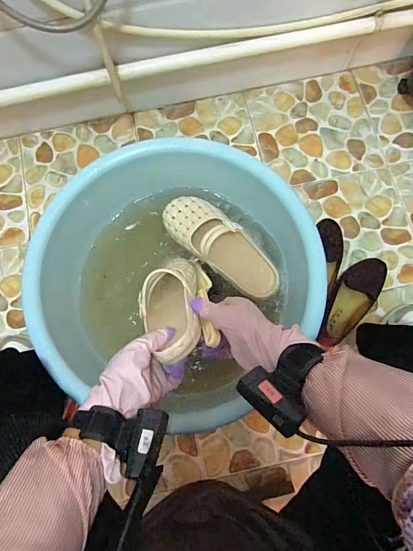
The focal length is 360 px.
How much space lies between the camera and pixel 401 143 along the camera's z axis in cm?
90.5

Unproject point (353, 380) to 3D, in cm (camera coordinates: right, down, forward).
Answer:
(13.8, 9.8, 33.9)

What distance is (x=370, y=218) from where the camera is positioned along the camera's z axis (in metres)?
0.862

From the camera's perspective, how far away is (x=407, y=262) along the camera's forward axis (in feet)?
2.754

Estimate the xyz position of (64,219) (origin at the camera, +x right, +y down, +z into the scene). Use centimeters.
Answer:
(-22.1, -8.7, 56.5)

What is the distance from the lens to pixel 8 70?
815mm

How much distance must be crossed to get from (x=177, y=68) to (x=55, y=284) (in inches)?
23.52

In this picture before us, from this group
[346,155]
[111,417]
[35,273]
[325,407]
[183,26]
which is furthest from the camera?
[346,155]

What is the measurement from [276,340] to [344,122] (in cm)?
75.1

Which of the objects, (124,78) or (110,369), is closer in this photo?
(110,369)

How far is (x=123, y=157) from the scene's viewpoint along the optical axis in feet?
1.898

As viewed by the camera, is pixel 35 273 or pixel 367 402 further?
pixel 35 273

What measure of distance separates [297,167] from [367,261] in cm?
28.6

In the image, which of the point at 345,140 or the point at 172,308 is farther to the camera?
the point at 345,140

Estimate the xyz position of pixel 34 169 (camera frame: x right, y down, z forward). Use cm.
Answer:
(-44.2, -27.4, 93.5)

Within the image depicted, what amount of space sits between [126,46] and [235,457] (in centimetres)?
87.7

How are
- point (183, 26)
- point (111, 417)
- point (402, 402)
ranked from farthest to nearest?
point (183, 26), point (111, 417), point (402, 402)

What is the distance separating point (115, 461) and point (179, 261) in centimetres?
33.7

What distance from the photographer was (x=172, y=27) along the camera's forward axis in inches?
29.73

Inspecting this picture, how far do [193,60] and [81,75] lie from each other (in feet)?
0.845

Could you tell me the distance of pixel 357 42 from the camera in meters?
0.871

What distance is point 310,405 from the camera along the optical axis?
13.90 inches

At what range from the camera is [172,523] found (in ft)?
1.239
